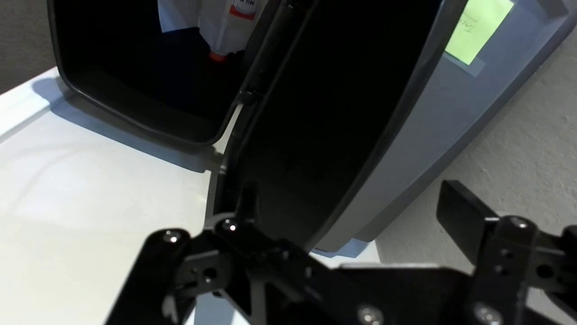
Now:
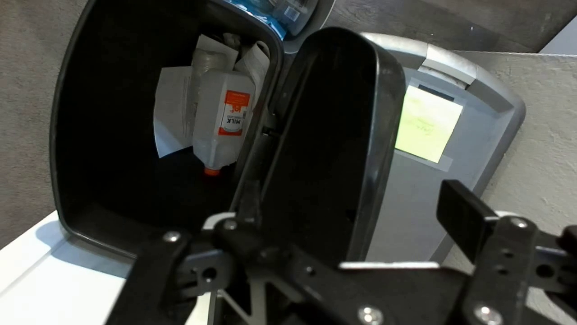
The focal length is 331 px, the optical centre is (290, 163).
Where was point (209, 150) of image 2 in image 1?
[217, 32]
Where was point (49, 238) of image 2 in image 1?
[48, 93]
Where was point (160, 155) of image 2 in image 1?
[163, 30]
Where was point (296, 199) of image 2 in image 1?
[320, 77]
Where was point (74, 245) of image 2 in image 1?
[73, 106]
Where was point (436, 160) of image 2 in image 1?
[468, 62]
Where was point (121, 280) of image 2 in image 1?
[123, 146]
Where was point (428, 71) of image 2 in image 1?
out of view
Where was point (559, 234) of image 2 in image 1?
[571, 151]
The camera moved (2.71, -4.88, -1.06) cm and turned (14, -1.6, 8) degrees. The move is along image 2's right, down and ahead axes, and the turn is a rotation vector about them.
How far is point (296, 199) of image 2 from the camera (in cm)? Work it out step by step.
In image 1: (320, 77)
Lens distortion: small
Without the rotation = (320, 77) rotated by (-14, 1.6, -8) degrees = (322, 156)
Disparity in y = 156 − 199 = -43 px
Pixels from centre = 156 − 163 = -7 px
Depth = (focal length × move down − pixels from centre × move ahead) / disparity = (331 × (-4.88) − (-7) × (-1.06)) / (-43) = (-1615.28 − 7.42) / (-43) = -1622.7 / (-43) = 37.7 cm
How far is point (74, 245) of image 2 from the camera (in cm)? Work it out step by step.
In image 1: (73, 106)
Lens distortion: small
Without the rotation = (73, 106) rotated by (-14, 1.6, -8) degrees = (86, 217)
Disparity in y = 217 − 245 = -28 px
Pixels from centre = 217 − 163 = 54 px
Depth = (focal length × move down − pixels from centre × move ahead) / disparity = (331 × (-4.88) − 54 × (-1.06)) / (-28) = (-1615.28 − (-57.24)) / (-28) = -1558.04 / (-28) = 55.6 cm
